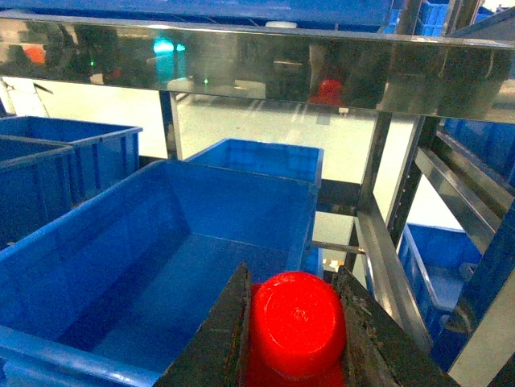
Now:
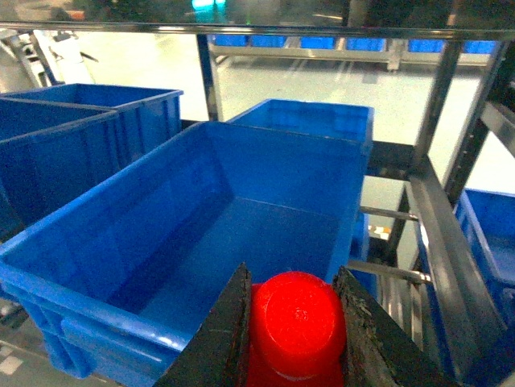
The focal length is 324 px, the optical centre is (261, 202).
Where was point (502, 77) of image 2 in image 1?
[429, 127]
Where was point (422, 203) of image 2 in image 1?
[369, 237]
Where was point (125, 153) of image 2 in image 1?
[80, 189]
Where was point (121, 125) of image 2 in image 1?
[76, 161]
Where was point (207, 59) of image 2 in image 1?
[167, 97]
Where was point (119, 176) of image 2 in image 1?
[74, 213]
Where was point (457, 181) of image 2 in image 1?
[398, 216]
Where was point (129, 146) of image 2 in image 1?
[84, 182]
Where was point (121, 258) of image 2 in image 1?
[72, 297]
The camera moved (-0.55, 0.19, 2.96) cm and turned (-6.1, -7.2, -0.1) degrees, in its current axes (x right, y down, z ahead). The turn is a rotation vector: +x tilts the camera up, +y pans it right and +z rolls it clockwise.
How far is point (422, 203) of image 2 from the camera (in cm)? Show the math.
Same point in image 1: (369, 237)
Lens distortion: small
Without the rotation = (369, 237) rotated by (6.1, 7.2, 0.1) degrees = (416, 203)
Shift in x = 416 − 422 = -6 px, too small to triangulate
Estimated depth ≈ 79.3 cm
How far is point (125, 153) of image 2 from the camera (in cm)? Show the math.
Same point in image 1: (80, 189)
Lens distortion: small
Without the rotation = (80, 189) rotated by (6.1, 7.2, 0.1) degrees = (129, 156)
Shift in x = 129 − 125 = 4 px, too small to triangulate
Estimated depth ≈ 89.3 cm
